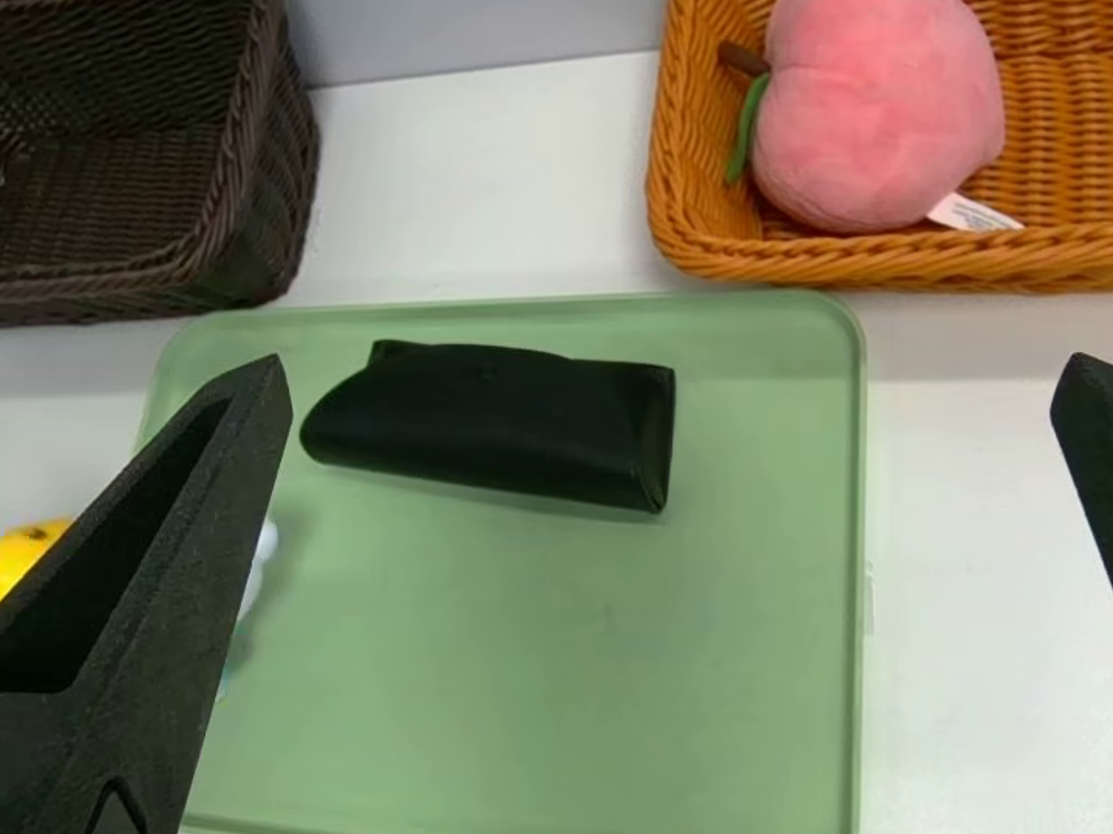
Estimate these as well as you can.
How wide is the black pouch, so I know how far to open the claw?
around 6.5 centimetres
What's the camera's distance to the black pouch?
around 45.0 centimetres
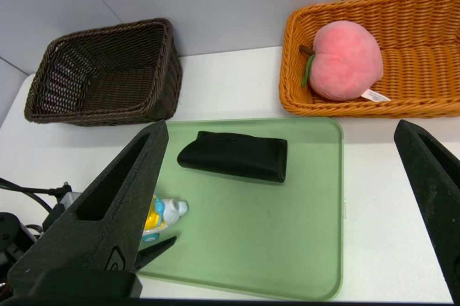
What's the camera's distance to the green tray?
around 43.2 centimetres
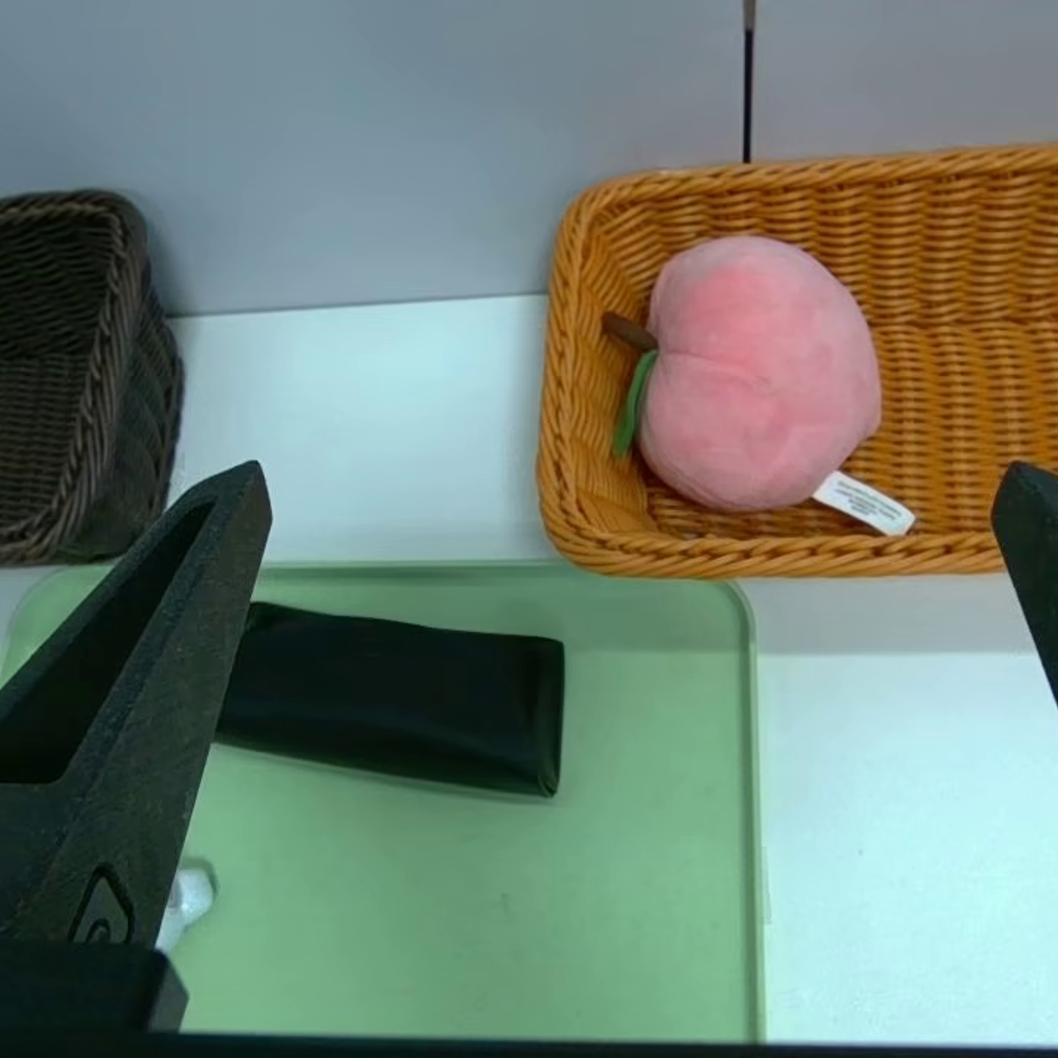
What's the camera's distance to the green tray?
around 41.5 centimetres
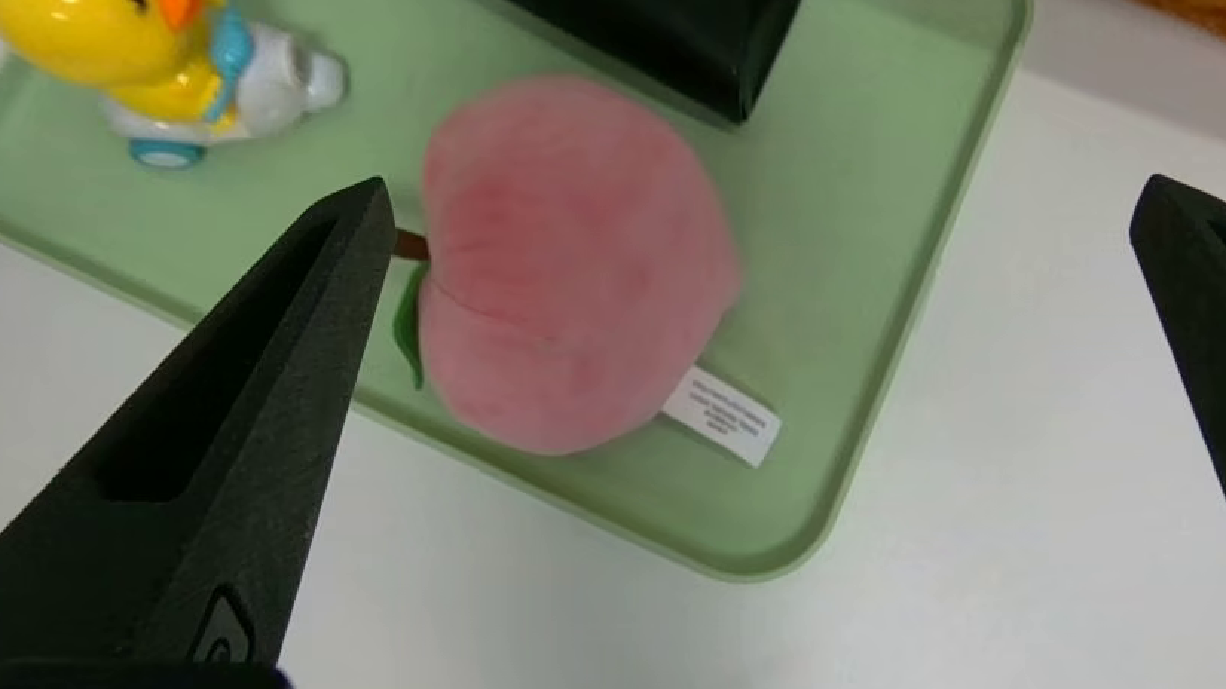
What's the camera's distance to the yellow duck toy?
around 34.4 centimetres
